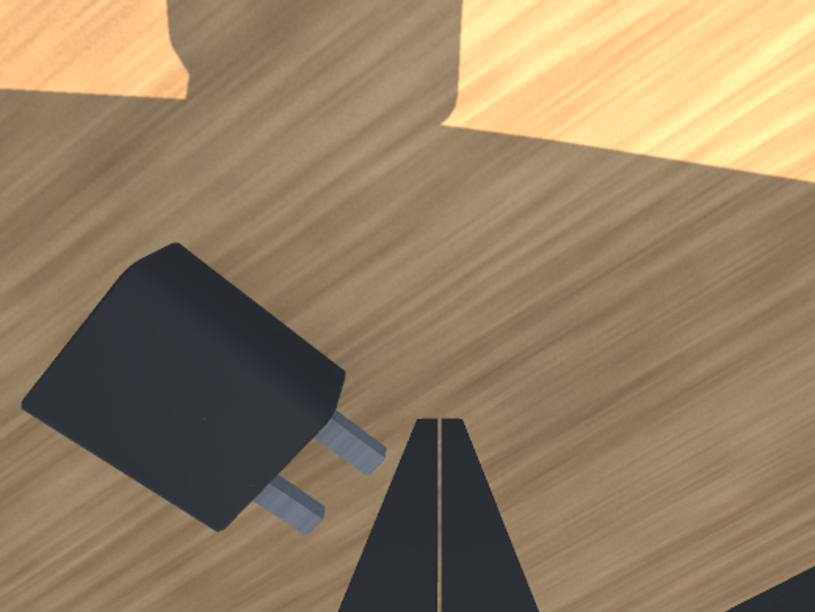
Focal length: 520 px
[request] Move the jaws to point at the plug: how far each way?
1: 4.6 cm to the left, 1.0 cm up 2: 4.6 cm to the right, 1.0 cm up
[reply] 1
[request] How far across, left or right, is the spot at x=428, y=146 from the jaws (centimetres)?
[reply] 0.2 cm to the left
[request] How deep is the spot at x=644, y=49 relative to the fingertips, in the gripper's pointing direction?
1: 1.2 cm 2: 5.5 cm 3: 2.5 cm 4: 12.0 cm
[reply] 3
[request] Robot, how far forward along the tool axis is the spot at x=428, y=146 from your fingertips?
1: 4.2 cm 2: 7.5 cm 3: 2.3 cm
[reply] 3
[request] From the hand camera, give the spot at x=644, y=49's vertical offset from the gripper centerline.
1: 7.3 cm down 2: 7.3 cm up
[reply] 2
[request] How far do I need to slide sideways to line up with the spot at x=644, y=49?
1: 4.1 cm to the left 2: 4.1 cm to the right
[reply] 2
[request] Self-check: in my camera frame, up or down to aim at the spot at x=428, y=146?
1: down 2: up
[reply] 2
